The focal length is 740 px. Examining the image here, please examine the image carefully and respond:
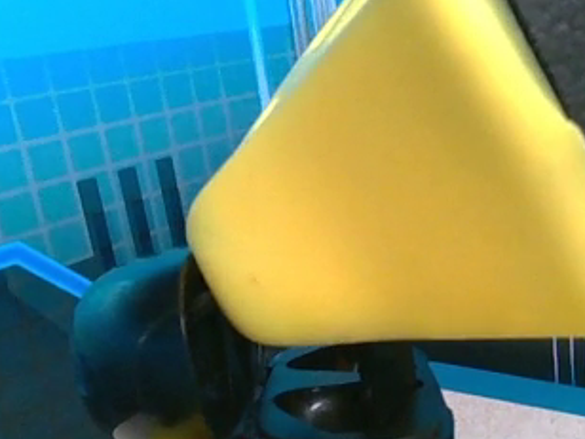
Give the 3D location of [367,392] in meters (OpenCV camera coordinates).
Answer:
(0.008, 0.017, 0.073)

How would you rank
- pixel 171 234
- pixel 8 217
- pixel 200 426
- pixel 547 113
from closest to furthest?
1. pixel 547 113
2. pixel 200 426
3. pixel 8 217
4. pixel 171 234

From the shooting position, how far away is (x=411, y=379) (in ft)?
0.244

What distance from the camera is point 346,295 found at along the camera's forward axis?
64 mm

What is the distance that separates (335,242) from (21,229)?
59.2cm

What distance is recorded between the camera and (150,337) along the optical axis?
0.073 meters

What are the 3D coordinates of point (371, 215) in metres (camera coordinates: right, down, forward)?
(0.006, 0.000, 0.059)

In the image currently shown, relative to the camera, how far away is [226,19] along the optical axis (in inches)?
30.36

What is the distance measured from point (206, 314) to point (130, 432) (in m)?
0.016

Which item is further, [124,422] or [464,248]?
[124,422]

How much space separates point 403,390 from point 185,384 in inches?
0.85

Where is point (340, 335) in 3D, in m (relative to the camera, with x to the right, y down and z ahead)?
(0.004, 0.010, 0.066)

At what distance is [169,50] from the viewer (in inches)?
28.30

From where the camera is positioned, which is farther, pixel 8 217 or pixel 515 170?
pixel 8 217

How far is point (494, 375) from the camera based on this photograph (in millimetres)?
824

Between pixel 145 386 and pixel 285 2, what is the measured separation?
80.3 centimetres

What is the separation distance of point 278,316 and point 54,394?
2.021 feet

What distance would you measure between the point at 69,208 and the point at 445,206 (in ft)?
2.036

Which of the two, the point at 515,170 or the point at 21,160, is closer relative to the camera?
the point at 515,170

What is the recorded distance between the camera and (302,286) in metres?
0.065

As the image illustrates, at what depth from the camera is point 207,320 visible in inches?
2.97

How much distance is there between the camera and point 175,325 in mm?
73

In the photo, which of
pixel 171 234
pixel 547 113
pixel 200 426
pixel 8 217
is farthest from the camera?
pixel 171 234
